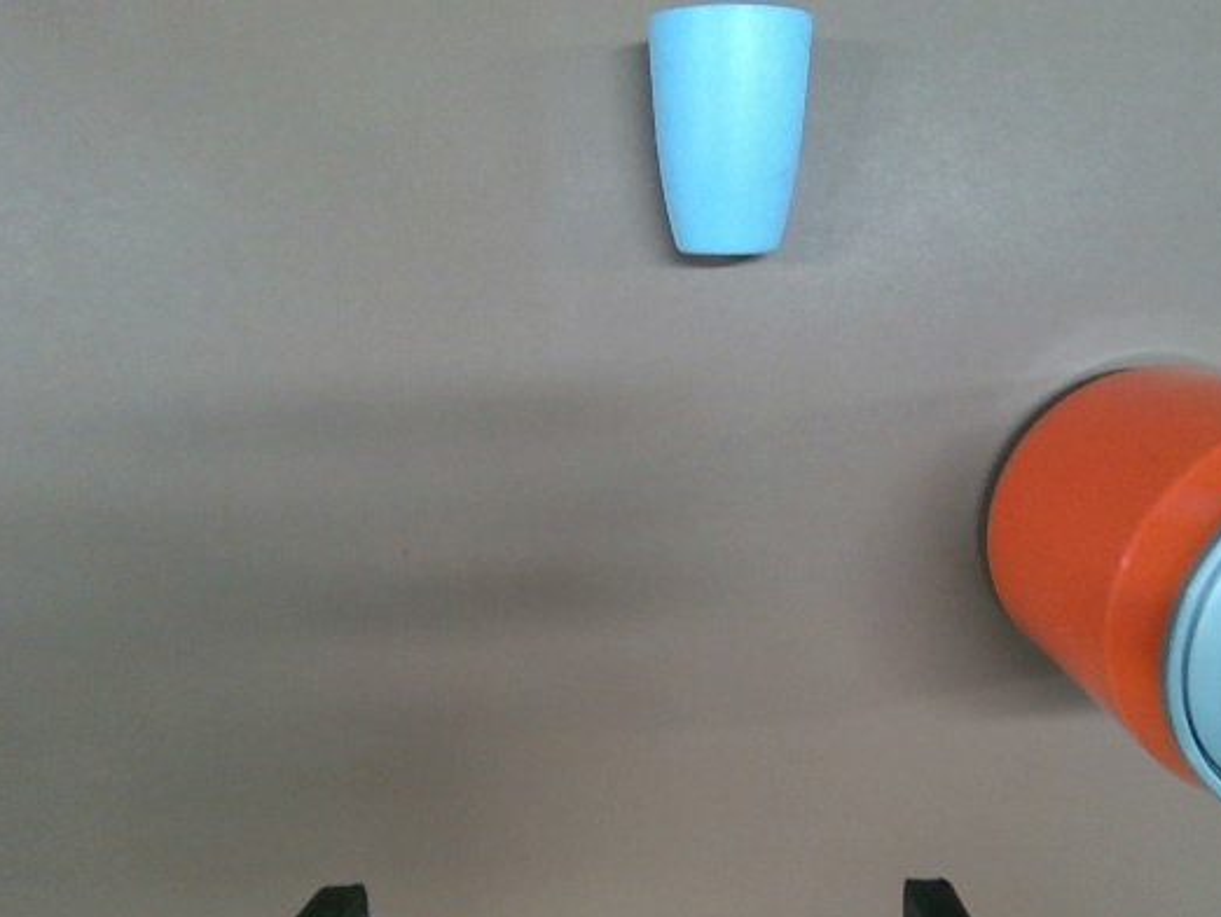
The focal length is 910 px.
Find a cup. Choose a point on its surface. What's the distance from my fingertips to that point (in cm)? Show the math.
Where the fingertips would meet: pixel (638, 894), depth ≈ 16.4 cm
Cup: pixel (726, 59), depth ≈ 40.6 cm
Ahead = object depth − fingertip depth = 40.6 − 16.4 = 24.2 cm
Right of the fingertips ≈ 2.3 cm
Down from the fingertips ≈ -28.8 cm
Total distance = √(ahead² + right² + down²) = √(24.2² + 2.3² + (-28.8)²) = 37.7 cm
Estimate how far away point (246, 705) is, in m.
0.568
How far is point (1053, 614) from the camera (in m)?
0.441
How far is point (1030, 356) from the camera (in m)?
0.509
